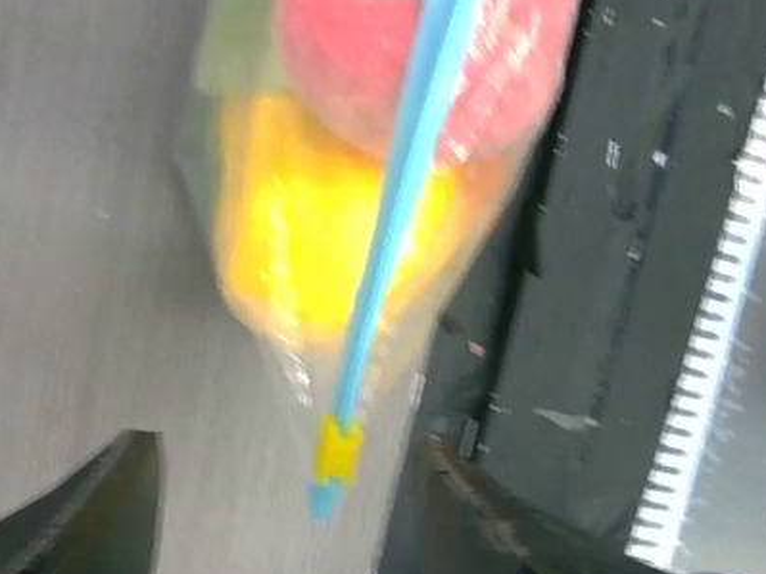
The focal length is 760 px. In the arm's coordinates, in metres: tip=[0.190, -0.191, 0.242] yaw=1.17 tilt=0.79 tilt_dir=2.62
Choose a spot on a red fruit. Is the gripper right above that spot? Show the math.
Red fruit: pixel (346, 35)
Going straight down, the gripper lands at: (236, 352)
Gap right in the image ≈ 0.016 m
Gap up in the image ≈ 0.088 m
Image right, in the arm's axes = (cos(yaw), sin(yaw)) = (cos(1.17), sin(1.17)) = (0.390, 0.921)
Image up, in the arm's axes = (-sin(yaw), cos(yaw)) = (-0.921, 0.390)
Move = gap right × image right + gap up × image up = 0.016 × (0.390, 0.921) + 0.088 × (-0.921, 0.390) = (-0.075, 0.049) m
New position = tip + move = (0.190, -0.191) + (-0.075, 0.049) = (0.115, -0.142) m
Length of the move = √((-0.075)² + 0.049²) = 0.090 m
Lined up (within 0.02 m)? 0.090 ≥ 0.02, so no
